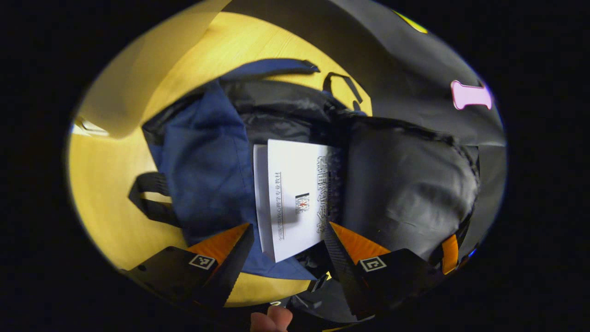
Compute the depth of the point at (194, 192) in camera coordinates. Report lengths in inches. Measured from the camera, the point at (194, 192) is 4.8 in away.
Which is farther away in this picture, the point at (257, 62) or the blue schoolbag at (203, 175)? Measured from the camera, the farther of the point at (257, 62) and the blue schoolbag at (203, 175) is the point at (257, 62).
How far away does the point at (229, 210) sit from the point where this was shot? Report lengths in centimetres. The z-distance from the camera to the point at (229, 210) is 14.8 cm.
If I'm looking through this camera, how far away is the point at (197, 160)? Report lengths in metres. The point at (197, 160) appears at a camera distance of 0.126 m.
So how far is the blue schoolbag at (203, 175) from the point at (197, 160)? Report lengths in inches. Taking depth into account, the blue schoolbag at (203, 175) and the point at (197, 160) are 0.7 in apart.
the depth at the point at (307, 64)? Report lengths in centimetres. Relative to the camera, the point at (307, 64) sits at a depth of 22.3 cm.
